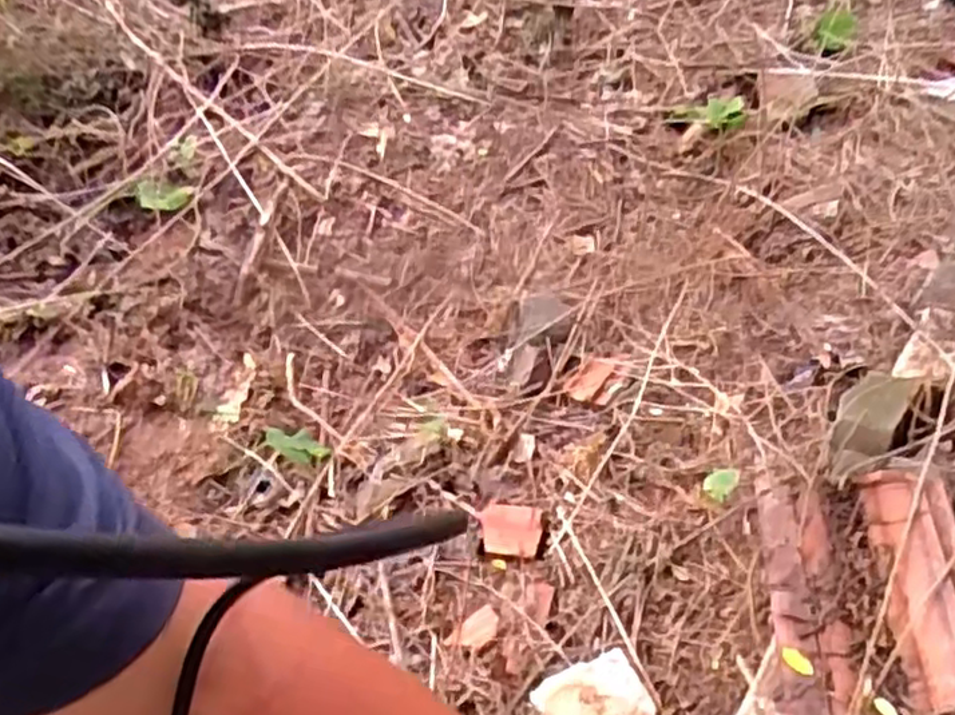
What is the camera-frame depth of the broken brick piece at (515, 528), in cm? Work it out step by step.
Opposite edges: (480, 531), (544, 531)
Physical span parallel to the image plane ≈ 8.7 cm
Span in the image = 544 − 480 = 64 px
Focal length ≈ 860 px
Depth = focal length × physical span ÷ span in the image = 860 × 8.7 ÷ 64 = 116.9 cm
